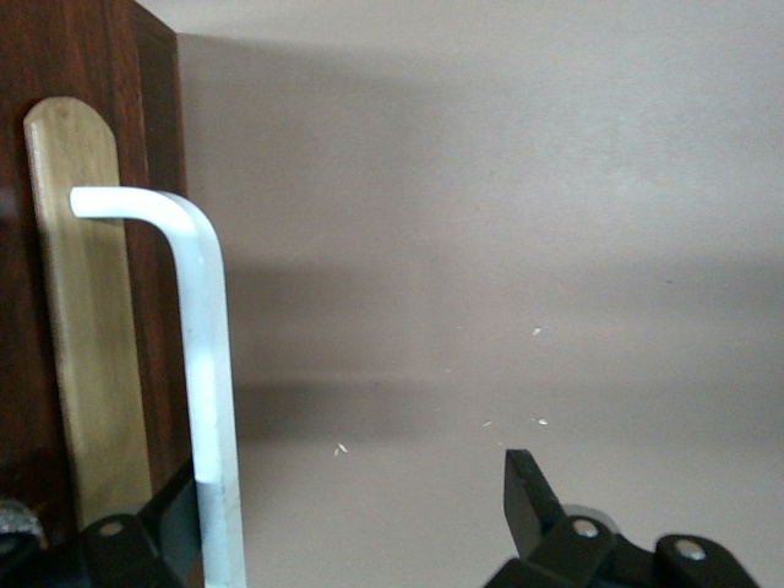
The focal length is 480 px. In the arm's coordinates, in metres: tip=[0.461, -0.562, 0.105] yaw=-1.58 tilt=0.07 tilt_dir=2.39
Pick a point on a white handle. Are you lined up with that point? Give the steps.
White handle: pixel (208, 404)
Going straight down, the gripper lands at: (387, 378)
Error right in the picture ≈ -0.036 m
Error up in the picture ≈ 0.041 m (measured in the arm's xy plane; from this camera angle, the point appears below the landing spot)
Picture right, in the arm's axes = (cos(yaw), sin(yaw)) = (cos(-1.58), sin(-1.58)) = (-0.009, -1.000)
Picture up, in the arm's axes = (-sin(yaw), cos(yaw)) = (1.000, -0.009)
Move = error right × picture right + error up × picture up = -0.036 × (-0.009, -1.000) + 0.041 × (1.000, -0.009) = (0.041, 0.036) m
Goal = tip + move = (0.461, -0.562) + (0.041, 0.036) = (0.502, -0.526) m
Distance to move = √(0.041² + 0.036²) = 0.055 m
Lined up (within 0.02 m)? 0.055 ≥ 0.02, so no
